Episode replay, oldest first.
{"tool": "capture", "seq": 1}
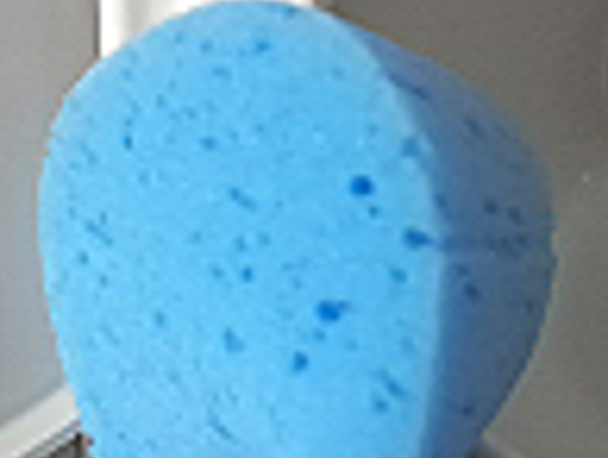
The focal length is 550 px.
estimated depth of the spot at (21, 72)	202 mm
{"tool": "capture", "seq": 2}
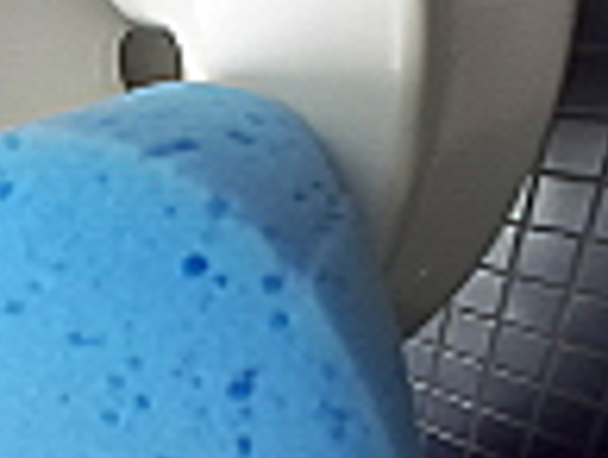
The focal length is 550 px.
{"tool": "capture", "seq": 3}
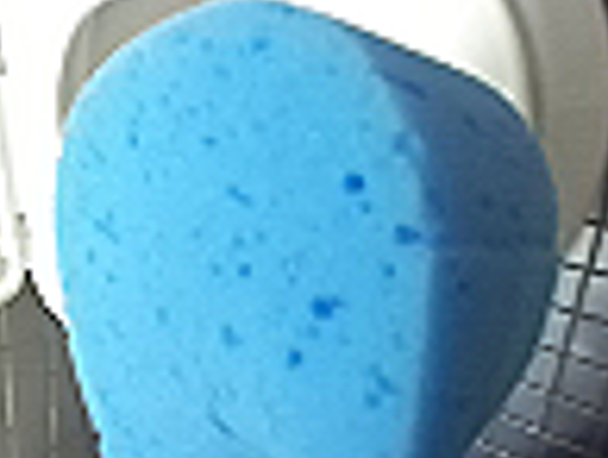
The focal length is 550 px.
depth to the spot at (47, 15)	433 mm
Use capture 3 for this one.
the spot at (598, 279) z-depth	626 mm
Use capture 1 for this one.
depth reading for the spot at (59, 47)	205 mm
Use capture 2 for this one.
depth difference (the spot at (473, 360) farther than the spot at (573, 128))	94 mm
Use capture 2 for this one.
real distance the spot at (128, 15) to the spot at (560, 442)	584 mm
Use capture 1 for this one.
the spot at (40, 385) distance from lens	220 mm
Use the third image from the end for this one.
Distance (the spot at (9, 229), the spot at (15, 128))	40 mm
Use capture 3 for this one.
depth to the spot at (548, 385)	671 mm
